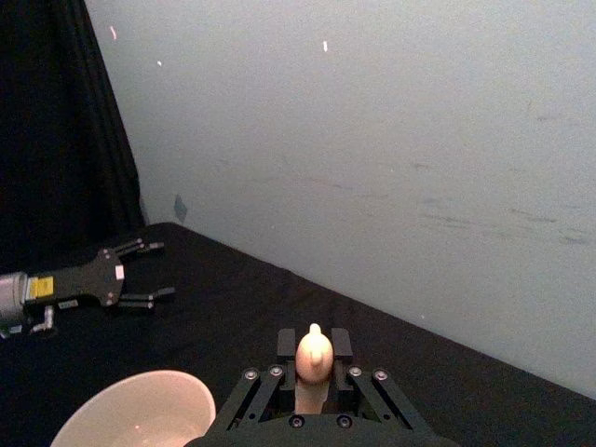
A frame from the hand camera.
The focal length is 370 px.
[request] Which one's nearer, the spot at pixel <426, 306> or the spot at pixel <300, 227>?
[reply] The spot at pixel <426, 306>.
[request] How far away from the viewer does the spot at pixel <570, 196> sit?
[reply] ~331 millimeters.
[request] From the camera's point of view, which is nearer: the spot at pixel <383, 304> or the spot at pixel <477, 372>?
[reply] The spot at pixel <477, 372>.
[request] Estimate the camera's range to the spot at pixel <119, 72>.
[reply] ~861 millimeters.
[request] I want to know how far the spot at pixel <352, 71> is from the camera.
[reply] ~442 millimeters.
